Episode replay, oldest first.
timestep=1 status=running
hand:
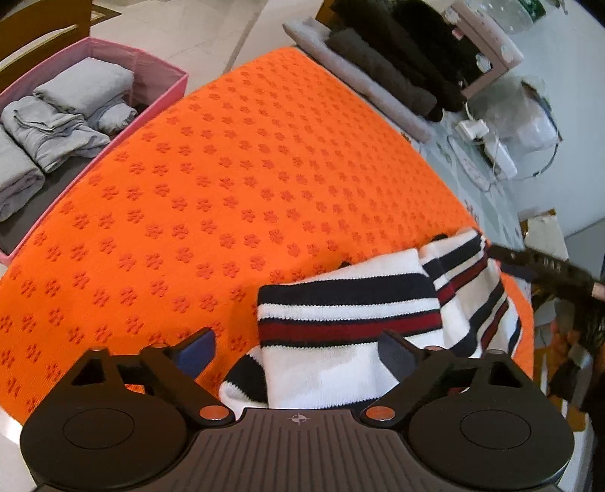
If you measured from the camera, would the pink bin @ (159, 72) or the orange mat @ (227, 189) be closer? The orange mat.
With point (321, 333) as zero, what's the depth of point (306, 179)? 95 mm.
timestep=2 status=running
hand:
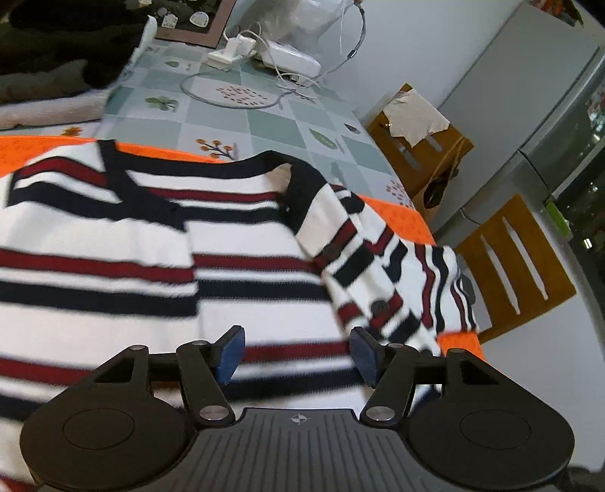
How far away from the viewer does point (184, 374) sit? 76 mm.
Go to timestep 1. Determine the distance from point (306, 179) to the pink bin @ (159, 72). 386 mm.
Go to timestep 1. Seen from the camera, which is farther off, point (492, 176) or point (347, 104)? Point (492, 176).
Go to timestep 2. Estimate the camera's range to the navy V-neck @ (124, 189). 219 mm.
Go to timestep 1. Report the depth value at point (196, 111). 224 mm.
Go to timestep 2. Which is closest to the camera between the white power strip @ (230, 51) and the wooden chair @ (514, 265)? The white power strip.
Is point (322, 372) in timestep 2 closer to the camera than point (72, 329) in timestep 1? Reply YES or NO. NO.
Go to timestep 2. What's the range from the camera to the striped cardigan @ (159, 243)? 209 mm.
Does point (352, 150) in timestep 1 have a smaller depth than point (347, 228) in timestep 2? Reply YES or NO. NO.
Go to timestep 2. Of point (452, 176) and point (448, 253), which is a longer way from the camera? Point (452, 176).
